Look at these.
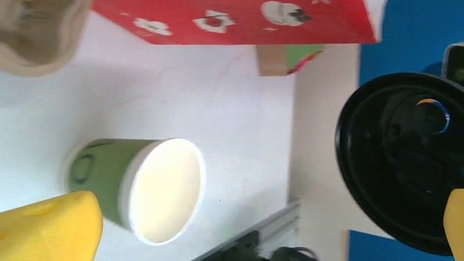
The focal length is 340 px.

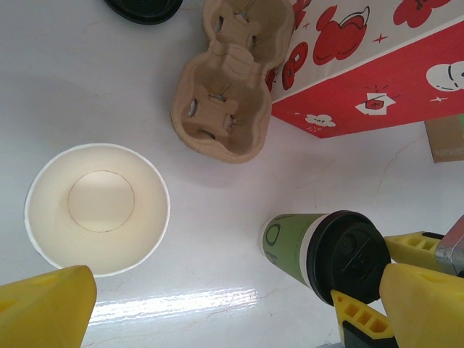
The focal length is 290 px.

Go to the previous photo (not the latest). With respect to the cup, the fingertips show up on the right side of the frame.
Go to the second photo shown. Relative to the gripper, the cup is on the right.
